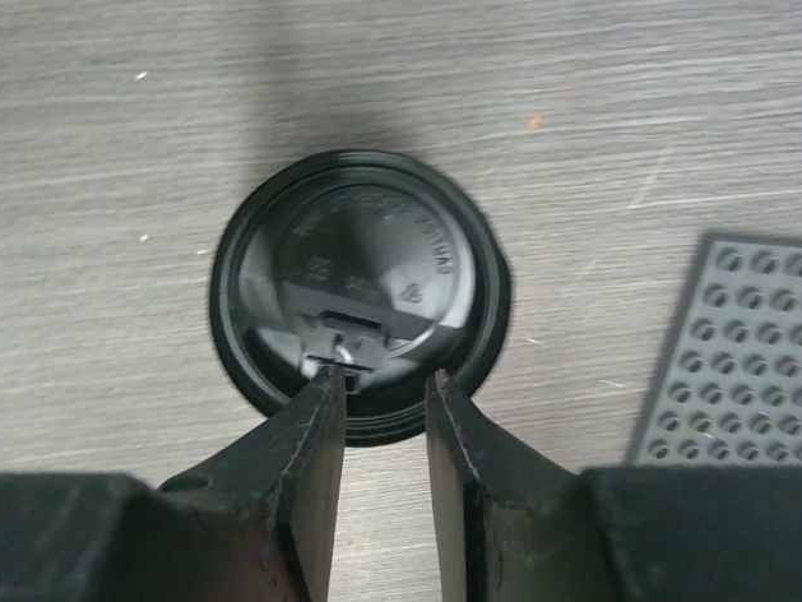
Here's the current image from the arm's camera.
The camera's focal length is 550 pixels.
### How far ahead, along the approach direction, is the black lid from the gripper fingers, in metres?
0.035 metres

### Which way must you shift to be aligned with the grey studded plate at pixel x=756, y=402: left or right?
right

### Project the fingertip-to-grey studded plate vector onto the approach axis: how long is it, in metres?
0.050 metres

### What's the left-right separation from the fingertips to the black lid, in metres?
left by 0.007 metres

